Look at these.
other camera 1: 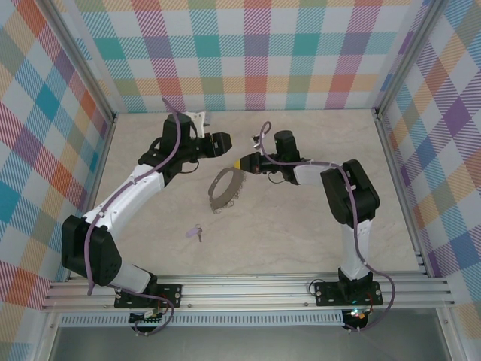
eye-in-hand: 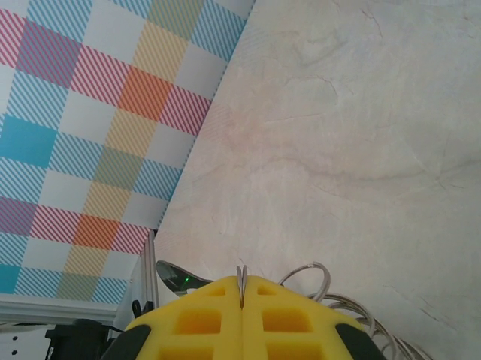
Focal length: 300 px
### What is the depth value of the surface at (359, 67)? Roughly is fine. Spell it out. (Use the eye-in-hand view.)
ten inches

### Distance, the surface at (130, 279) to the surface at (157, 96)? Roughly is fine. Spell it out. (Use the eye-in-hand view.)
eighteen inches

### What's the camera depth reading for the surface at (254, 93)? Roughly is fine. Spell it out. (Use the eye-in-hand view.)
sixteen inches

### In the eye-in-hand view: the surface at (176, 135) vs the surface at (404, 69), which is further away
the surface at (176, 135)

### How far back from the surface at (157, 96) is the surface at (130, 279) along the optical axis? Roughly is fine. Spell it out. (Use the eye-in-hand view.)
five inches

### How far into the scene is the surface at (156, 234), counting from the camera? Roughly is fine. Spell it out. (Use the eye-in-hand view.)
twenty-nine inches

